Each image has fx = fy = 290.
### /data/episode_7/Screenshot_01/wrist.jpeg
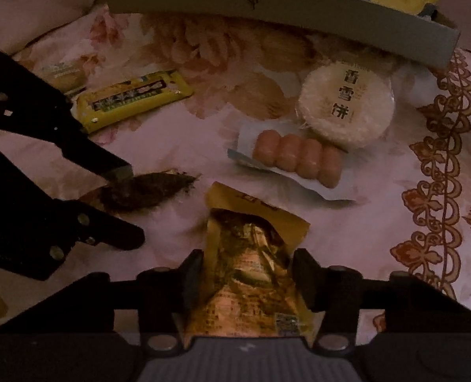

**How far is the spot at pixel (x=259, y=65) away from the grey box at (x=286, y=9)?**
Just about 71 mm.

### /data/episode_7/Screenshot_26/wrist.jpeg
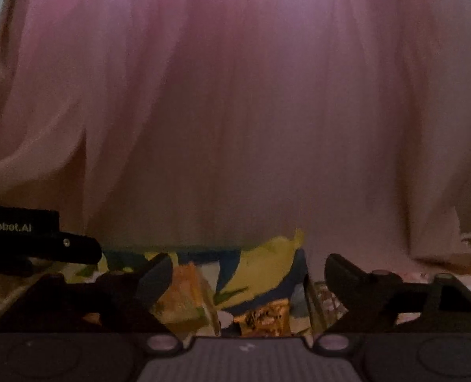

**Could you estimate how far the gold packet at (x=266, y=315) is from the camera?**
Close to 271 mm.

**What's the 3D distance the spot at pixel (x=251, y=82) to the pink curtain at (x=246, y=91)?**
Straight line: 18 mm.

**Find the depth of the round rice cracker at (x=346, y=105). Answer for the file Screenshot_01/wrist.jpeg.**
The round rice cracker at (x=346, y=105) sits about 192 mm away.

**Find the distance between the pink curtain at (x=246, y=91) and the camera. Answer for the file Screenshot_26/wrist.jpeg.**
About 446 mm from the camera.

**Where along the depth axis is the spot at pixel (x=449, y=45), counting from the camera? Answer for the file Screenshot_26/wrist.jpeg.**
Roughly 378 mm from the viewpoint.

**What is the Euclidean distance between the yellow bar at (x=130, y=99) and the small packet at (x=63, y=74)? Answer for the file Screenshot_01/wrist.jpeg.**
About 110 mm, straight-line.

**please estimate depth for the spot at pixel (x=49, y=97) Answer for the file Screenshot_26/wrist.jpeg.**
It's roughly 439 mm from the lens.

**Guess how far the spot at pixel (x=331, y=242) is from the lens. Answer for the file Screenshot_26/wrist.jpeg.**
The spot at pixel (x=331, y=242) sits about 495 mm away.

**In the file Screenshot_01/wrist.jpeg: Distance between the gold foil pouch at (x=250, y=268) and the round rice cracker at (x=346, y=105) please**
Around 136 mm, point to point.

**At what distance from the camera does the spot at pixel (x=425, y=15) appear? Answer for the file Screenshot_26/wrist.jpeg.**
About 392 mm.

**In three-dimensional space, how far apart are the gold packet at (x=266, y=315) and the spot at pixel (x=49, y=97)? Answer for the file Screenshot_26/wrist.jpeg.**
Approximately 509 mm.

